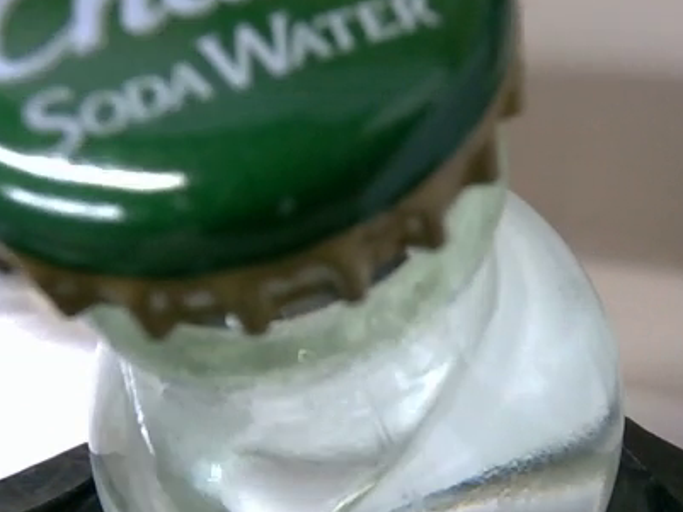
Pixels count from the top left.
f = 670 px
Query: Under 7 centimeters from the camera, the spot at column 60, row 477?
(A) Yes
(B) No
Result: B
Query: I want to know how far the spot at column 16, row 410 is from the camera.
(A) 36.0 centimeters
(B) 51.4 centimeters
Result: A
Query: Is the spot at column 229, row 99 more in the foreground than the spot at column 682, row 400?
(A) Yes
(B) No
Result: A
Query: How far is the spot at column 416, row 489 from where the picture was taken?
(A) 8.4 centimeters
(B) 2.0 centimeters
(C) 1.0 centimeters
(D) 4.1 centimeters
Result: A
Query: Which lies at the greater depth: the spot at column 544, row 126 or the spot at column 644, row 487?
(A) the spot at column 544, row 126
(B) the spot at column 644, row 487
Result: A
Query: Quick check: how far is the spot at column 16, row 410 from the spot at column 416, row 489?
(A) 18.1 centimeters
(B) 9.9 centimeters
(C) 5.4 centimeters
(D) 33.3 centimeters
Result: D
